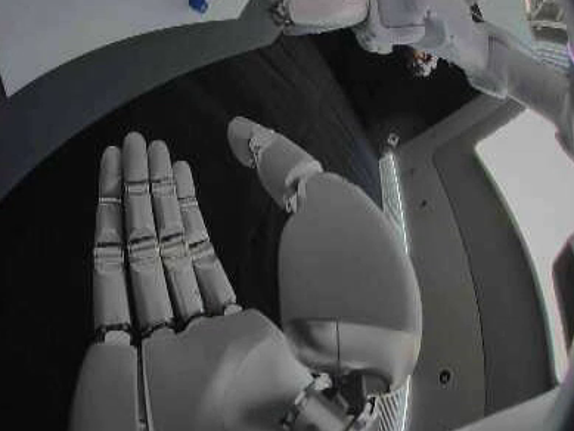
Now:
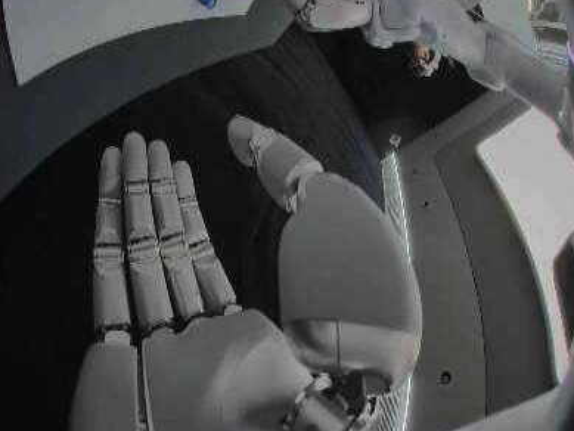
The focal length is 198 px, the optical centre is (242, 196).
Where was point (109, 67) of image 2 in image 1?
[105, 70]
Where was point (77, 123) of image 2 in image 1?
[73, 126]
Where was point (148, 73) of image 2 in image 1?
[143, 75]
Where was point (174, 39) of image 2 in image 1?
[169, 41]
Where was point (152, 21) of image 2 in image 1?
[146, 25]
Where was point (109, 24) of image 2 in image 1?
[103, 29]
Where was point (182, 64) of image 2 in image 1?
[177, 66]
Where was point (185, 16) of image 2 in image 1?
[179, 20]
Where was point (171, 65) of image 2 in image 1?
[167, 68]
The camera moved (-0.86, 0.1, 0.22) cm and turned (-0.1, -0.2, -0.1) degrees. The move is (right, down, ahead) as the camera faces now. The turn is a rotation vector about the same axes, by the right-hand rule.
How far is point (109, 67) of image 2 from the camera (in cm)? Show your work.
Match in image 1: (105, 70)
Lens distortion: too large to triangulate
Depth by eye ≈ 19.8 cm
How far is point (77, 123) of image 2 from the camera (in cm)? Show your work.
Match in image 1: (73, 126)
Lens distortion: too large to triangulate
Depth by eye ≈ 21.0 cm
